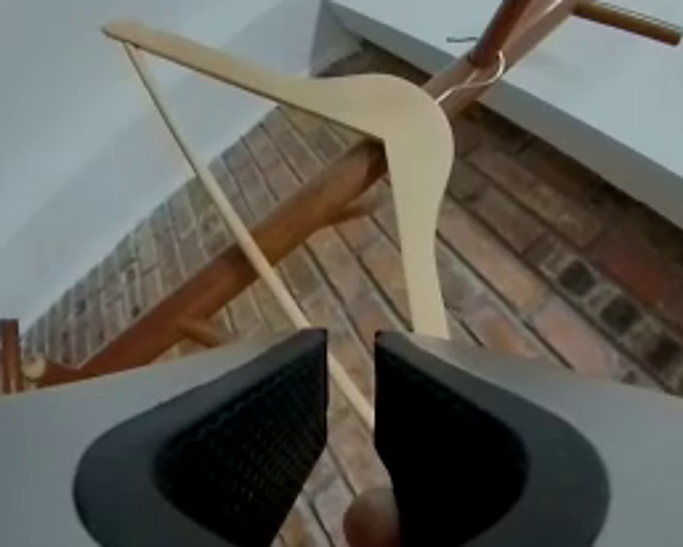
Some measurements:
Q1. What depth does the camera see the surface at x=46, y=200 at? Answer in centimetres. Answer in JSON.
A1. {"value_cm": 83.1}

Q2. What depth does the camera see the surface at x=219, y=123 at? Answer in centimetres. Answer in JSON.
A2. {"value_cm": 86.0}

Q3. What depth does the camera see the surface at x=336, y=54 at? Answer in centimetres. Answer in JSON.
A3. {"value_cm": 85.4}

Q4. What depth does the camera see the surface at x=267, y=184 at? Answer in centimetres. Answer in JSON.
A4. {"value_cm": 78.0}

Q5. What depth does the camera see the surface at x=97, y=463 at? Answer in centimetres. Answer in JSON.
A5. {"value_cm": 6.1}

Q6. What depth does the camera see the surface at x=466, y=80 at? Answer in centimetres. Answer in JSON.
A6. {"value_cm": 24.5}

